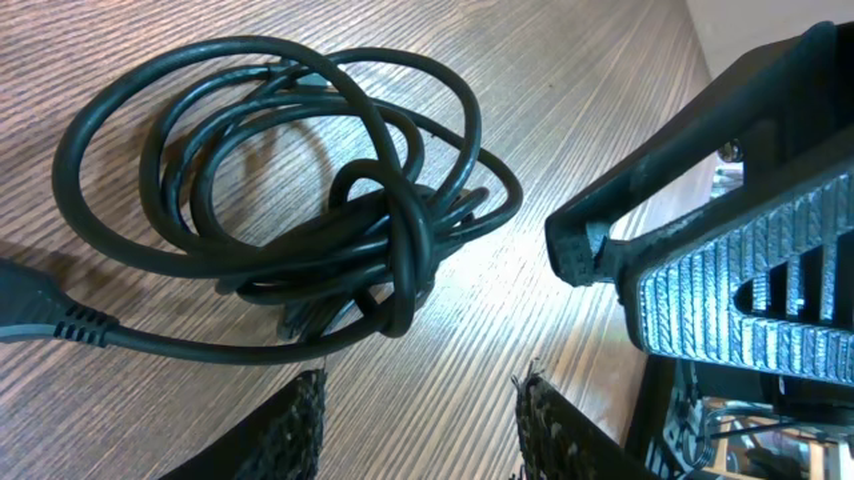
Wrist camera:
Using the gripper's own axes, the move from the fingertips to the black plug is 11 cm left, 0 cm up and 3 cm forward.
